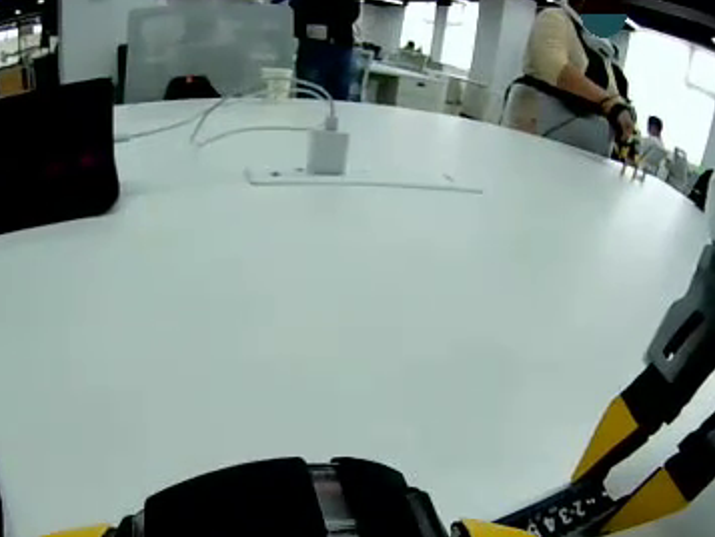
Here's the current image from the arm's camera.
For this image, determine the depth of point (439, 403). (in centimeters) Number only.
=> 22.2
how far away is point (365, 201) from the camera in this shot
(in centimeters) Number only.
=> 46.0
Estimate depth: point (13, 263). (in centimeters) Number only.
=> 26.8
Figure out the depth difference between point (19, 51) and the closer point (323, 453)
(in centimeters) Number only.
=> 344.7
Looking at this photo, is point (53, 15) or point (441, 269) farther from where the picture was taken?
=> point (53, 15)
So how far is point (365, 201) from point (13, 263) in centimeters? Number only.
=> 35.4
